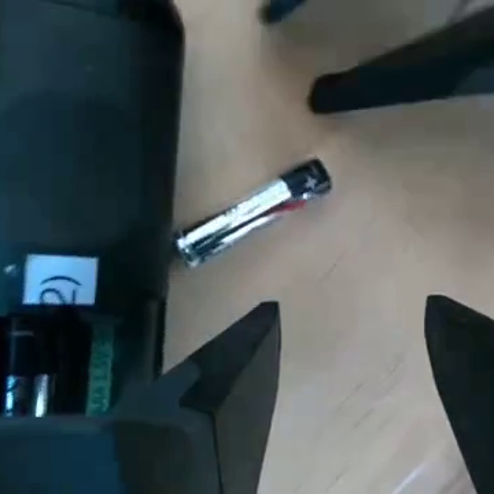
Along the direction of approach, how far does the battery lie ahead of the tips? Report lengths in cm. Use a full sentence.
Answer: Only counting the approach direction, the battery is forward of the fingertip plane by 1.7 cm.
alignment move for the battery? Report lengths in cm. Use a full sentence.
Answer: Centering the claw on the battery means moving it 2.6 cm left and 2.4 cm up.
